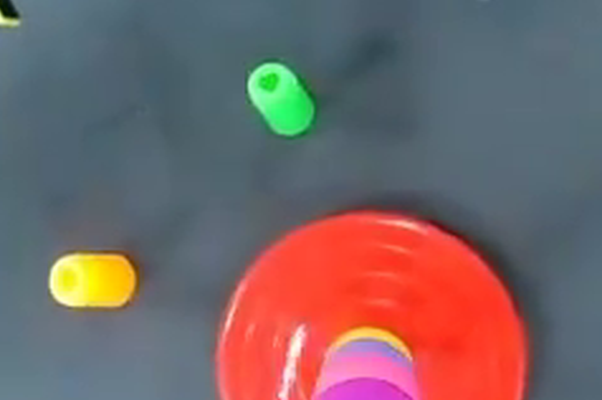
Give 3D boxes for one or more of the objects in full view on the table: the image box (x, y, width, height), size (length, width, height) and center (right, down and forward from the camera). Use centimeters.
- green plastic cup: [248, 63, 68, 74]; [2.8, 2.8, 5.0]; [-0.8, -5.3, 28.9] cm
- yellow plastic cup: [48, 253, 91, 56]; [3.2, 3.1, 5.4]; [-12.0, 4.5, 30.0] cm

